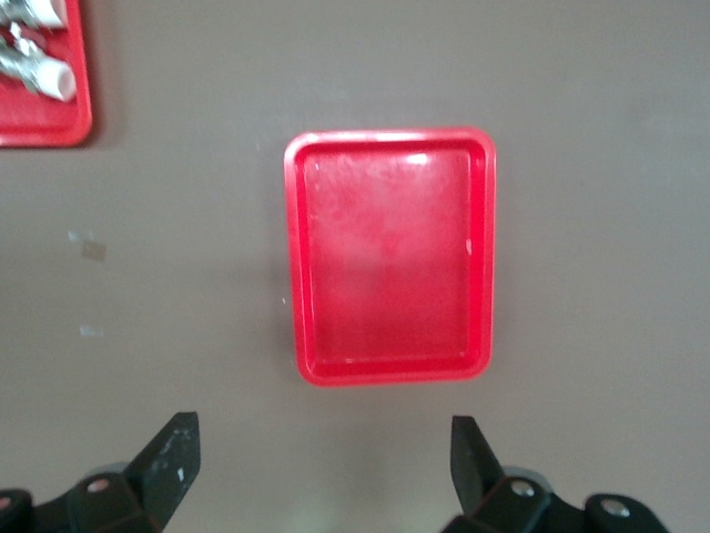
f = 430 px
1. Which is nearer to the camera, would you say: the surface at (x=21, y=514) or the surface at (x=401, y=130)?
the surface at (x=21, y=514)
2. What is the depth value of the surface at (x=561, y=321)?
0.611 m
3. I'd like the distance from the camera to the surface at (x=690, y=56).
0.550 m
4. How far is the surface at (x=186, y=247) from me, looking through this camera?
0.571 m
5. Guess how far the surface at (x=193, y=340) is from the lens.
0.596 m
